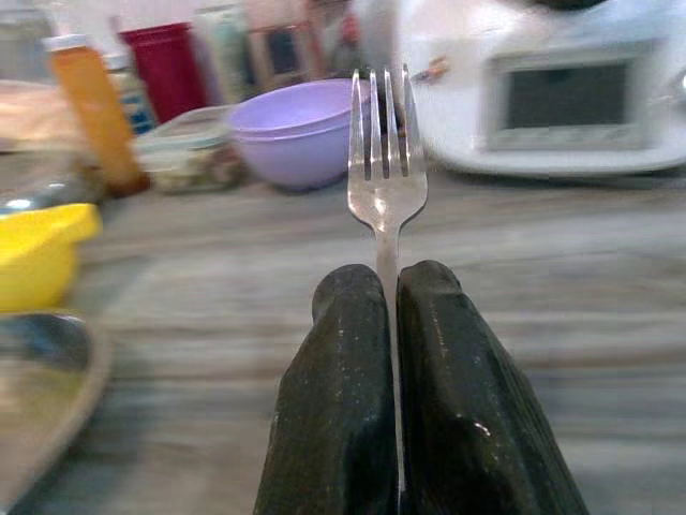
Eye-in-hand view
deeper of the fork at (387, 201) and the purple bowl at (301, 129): The purple bowl.
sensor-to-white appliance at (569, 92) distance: 13 inches.
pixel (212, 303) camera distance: 11 inches.
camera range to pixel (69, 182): 16 inches.
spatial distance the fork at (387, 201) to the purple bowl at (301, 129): 10 inches.
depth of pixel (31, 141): 18 inches.
